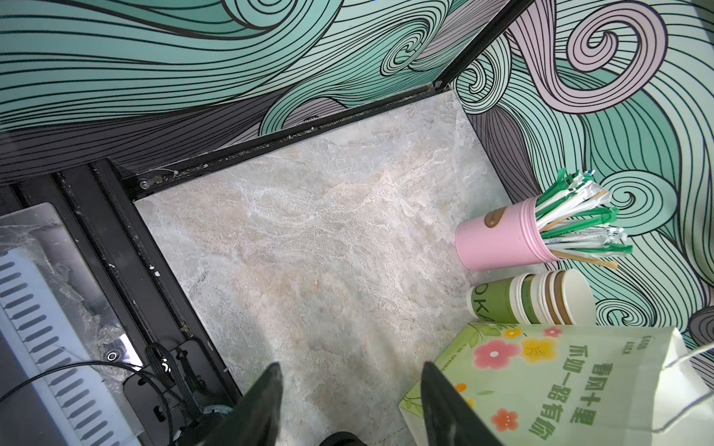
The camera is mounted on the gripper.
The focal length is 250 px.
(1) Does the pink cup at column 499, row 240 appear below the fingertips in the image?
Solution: No.
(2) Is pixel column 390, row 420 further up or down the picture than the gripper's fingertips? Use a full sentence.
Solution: In the picture, pixel column 390, row 420 appears further down.
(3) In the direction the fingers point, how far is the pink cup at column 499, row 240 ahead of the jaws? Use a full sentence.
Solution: The remaining forward travel before the fingers are even with the pink cup at column 499, row 240 is 12.7 in.
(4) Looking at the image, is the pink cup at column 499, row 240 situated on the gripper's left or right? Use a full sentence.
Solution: Relative to my fingers, the pink cup at column 499, row 240 is on my right.
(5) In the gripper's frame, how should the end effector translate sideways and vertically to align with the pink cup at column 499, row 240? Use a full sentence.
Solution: The in-plane displacement from the gripper axis to the pink cup at column 499, row 240 amounts to 10.3 in right and 5.2 in down.
